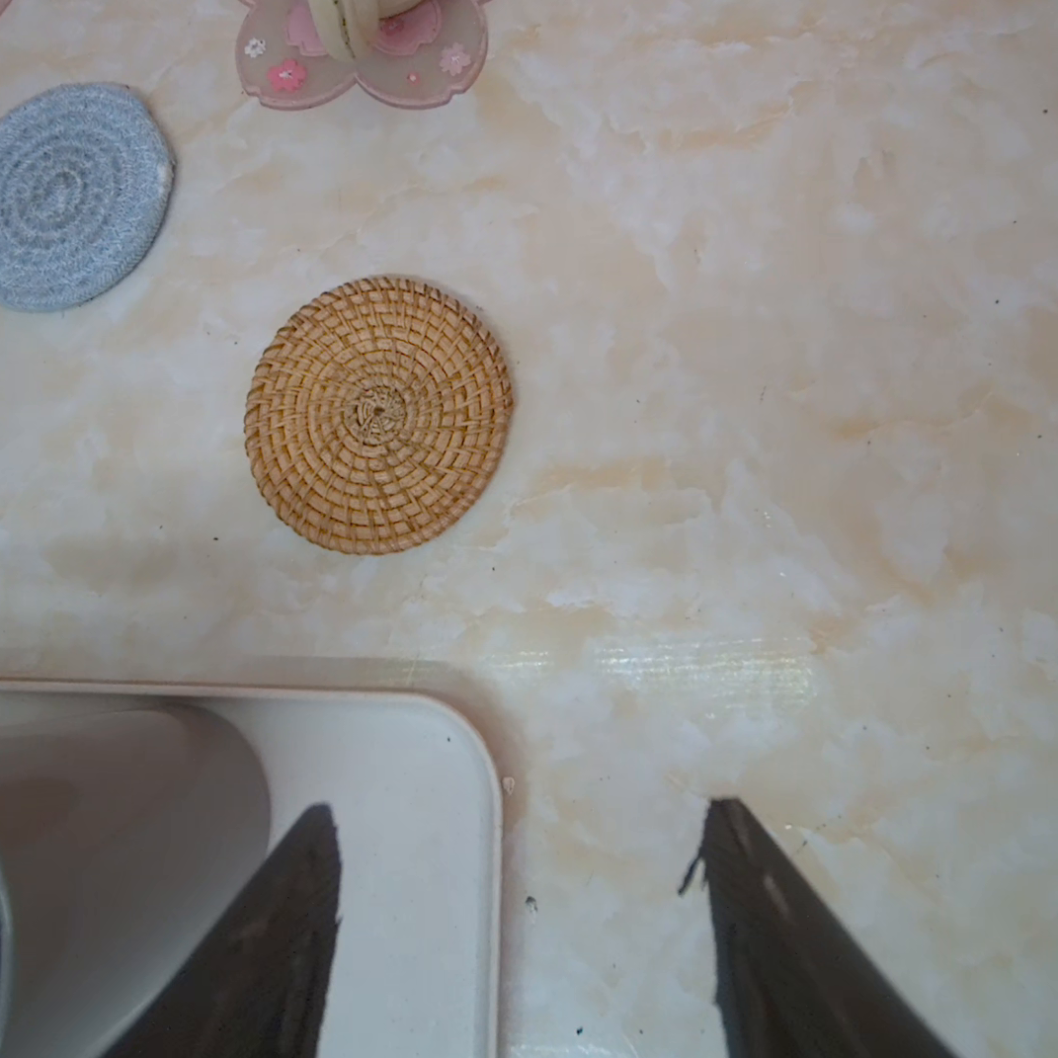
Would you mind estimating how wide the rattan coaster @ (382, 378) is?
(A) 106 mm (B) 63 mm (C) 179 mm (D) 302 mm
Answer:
A
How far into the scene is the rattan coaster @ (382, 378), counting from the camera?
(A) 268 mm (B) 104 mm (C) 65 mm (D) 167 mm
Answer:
A
